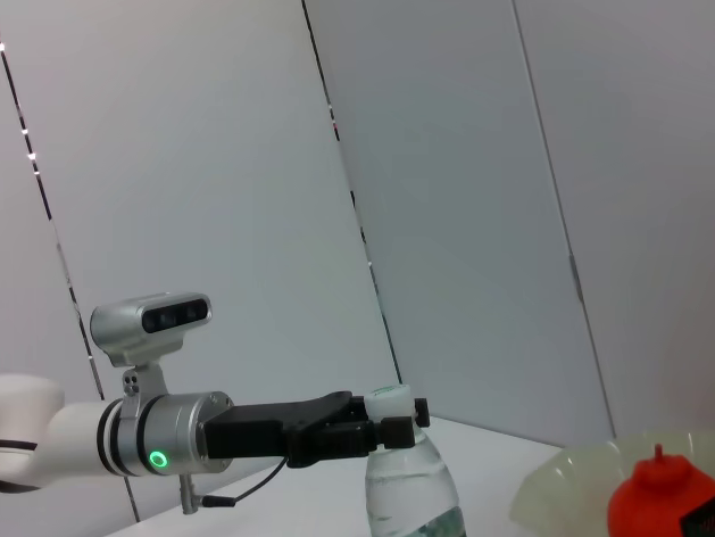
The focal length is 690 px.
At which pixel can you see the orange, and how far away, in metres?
(663,510), 0.481 metres

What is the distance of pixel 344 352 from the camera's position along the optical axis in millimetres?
1008

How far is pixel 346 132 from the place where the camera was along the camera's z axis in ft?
3.26

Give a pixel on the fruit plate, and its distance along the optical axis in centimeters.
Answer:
(560, 487), 56.5 centimeters

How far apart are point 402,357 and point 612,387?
0.39 m

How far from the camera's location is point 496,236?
760mm

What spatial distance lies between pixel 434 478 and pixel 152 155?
2.058 ft

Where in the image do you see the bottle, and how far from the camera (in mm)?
[415,489], 427 mm

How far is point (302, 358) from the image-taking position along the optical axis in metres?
0.98

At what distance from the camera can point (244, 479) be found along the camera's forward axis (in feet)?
3.04

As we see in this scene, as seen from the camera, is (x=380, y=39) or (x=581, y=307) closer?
(x=581, y=307)

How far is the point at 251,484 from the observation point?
0.90 m

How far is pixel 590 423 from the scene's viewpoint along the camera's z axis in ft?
2.33

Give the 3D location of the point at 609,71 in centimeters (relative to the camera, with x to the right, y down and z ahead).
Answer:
(21.1, -16.5, 57.9)

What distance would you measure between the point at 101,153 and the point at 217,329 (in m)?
0.27

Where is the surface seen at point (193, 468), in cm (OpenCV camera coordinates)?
(-11.4, 13.9, 48.4)

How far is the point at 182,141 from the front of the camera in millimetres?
916

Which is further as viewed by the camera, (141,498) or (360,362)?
(360,362)

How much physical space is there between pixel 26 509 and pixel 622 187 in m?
0.75

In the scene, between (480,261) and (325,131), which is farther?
(325,131)
